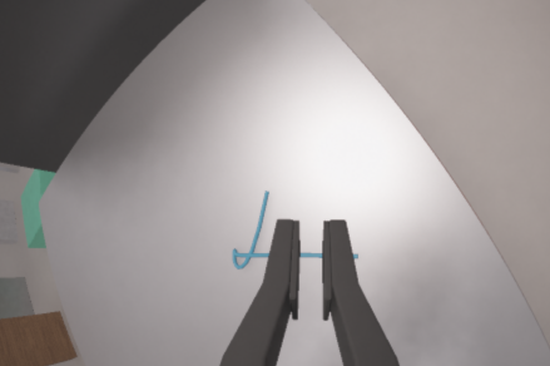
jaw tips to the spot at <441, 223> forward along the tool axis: 5 in
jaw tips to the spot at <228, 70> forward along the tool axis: 13 in
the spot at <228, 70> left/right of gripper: left
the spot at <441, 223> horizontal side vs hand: right
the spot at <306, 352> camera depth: 12 in
